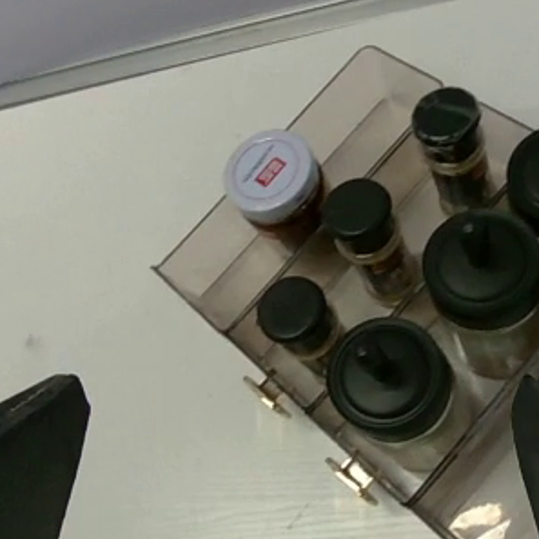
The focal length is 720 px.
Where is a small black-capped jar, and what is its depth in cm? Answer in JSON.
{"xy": [449, 117], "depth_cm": 41.1}
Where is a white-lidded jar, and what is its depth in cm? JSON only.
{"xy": [274, 182], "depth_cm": 44.7}
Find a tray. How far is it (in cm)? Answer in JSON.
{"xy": [356, 126], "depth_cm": 56.4}
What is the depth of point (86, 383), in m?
0.555
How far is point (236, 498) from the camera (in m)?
0.477
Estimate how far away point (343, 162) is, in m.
0.553
